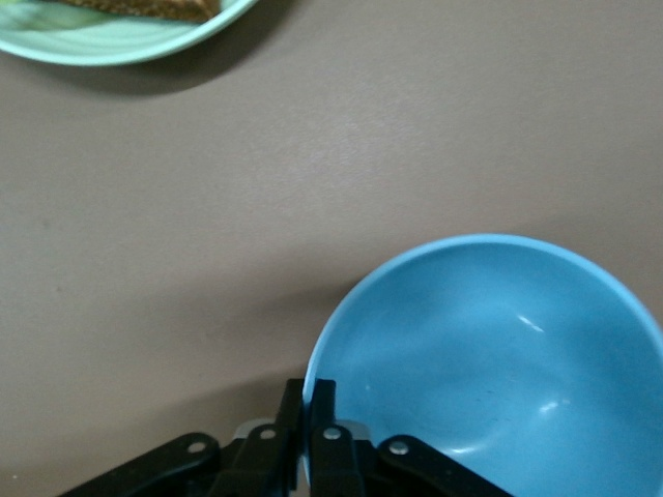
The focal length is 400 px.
(1) what is distance of pixel (208, 106) to the camera
(A) 58.7 cm
(B) 18.1 cm
(C) 32.6 cm
Solution: B
(2) At what distance from the camera does pixel (276, 208) appear?
(A) 18.6 cm
(B) 40.5 cm
(C) 193.6 cm
(D) 88.6 cm
Solution: A
(3) i need the depth for pixel (252, 221)
(A) 10.0 cm
(B) 18.6 cm
(C) 34.7 cm
(D) 64.5 cm
Solution: B
(4) How far does pixel (179, 159) lie from the point of view of this shot?
(A) 18.4 cm
(B) 8.7 cm
(C) 38.8 cm
Solution: A
(5) Depth ordering question: pixel (330, 412) in front of pixel (116, 156) relative to the camera?
(A) Yes
(B) No
Solution: A
(6) What's the z-distance of pixel (452, 216) from the camera?
(A) 6.5 cm
(B) 11.0 cm
(C) 18.5 cm
(D) 3.9 cm
Solution: C
(7) For the log: distance between pixel (116, 156) and pixel (252, 221)?
(A) 13.5 cm
(B) 6.9 cm
Solution: B
